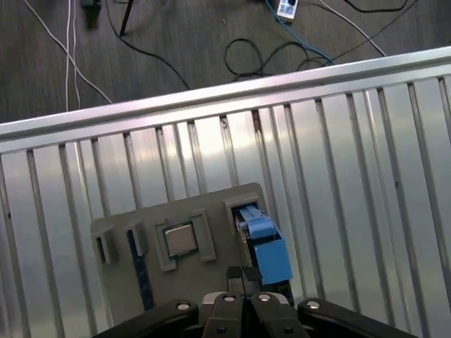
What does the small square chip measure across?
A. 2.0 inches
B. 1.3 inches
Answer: B. 1.3 inches
